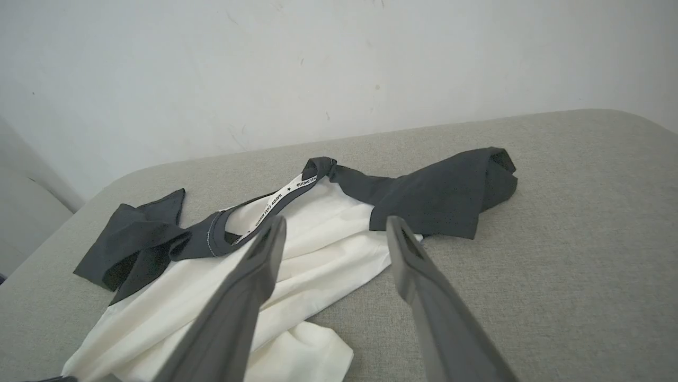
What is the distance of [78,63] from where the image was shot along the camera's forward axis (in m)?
0.62

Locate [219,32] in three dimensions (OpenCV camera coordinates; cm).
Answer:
(-24.8, -33.8, 54.3)

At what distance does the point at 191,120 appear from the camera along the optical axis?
69.0 centimetres

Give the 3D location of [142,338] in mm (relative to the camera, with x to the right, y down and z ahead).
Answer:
(-171, 129, 225)

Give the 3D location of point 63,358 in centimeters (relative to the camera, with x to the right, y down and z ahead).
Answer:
(-28.5, 17.3, 25.4)

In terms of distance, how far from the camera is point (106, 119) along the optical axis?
2.350ft

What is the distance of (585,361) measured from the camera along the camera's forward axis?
174 millimetres

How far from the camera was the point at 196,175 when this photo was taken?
0.50 meters

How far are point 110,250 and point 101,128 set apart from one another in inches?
26.23

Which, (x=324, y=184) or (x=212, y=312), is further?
(x=324, y=184)

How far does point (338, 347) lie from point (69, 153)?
1.09m

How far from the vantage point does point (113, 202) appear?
1.653ft

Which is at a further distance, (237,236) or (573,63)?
(573,63)

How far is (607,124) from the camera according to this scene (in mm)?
390

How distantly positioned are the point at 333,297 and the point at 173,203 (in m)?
0.32

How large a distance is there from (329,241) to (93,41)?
752 mm

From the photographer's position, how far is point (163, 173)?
562mm

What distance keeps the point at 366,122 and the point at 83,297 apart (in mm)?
591

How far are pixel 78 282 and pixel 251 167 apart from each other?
0.29 meters

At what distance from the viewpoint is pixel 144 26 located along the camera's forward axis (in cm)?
55.0

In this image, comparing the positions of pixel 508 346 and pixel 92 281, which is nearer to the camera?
pixel 508 346

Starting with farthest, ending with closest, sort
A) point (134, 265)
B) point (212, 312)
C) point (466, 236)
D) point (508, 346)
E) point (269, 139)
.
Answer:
point (269, 139) > point (134, 265) > point (466, 236) > point (508, 346) > point (212, 312)

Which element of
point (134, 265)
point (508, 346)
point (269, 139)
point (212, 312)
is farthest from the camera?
point (269, 139)
